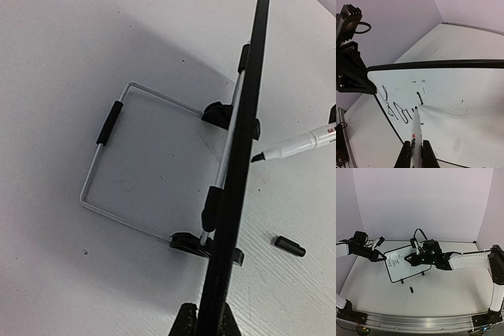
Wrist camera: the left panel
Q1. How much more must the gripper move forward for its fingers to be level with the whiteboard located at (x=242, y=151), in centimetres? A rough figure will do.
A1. 1

